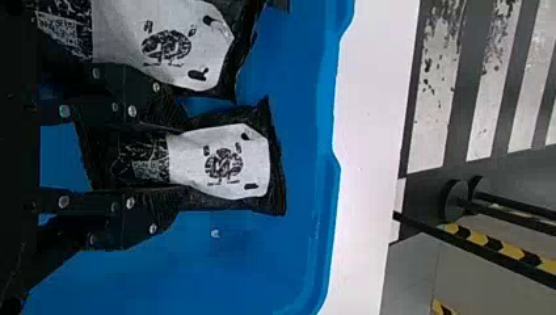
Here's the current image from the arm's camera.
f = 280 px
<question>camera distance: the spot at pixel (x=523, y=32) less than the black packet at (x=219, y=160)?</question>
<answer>Nope.</answer>
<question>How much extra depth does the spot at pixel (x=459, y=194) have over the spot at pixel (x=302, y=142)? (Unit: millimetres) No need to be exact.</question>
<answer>1863</answer>
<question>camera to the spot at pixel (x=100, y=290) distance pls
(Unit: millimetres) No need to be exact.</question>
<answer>188</answer>
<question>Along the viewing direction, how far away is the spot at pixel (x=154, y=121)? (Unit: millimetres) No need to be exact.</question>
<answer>155</answer>
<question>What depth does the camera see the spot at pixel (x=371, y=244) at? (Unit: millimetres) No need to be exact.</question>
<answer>337</answer>
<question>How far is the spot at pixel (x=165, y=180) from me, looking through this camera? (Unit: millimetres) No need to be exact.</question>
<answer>166</answer>
